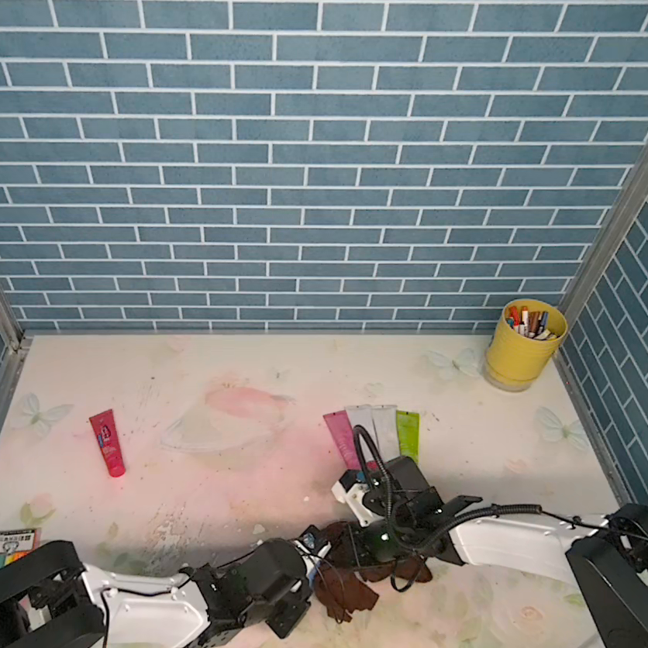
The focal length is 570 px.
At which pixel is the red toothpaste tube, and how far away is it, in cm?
(105, 426), 105.8 cm
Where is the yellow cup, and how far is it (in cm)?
(527, 333), 109.6 cm
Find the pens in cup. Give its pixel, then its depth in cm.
(534, 324), 109.4 cm
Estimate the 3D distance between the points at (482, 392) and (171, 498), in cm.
64.4
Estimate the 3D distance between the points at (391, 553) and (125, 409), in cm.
57.4
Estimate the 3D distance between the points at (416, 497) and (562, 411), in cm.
54.0
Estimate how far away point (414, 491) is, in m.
0.75
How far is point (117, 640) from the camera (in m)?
0.52
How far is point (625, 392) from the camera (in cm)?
104.8
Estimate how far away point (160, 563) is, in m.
0.91
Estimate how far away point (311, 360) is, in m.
1.20
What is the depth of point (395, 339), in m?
1.25
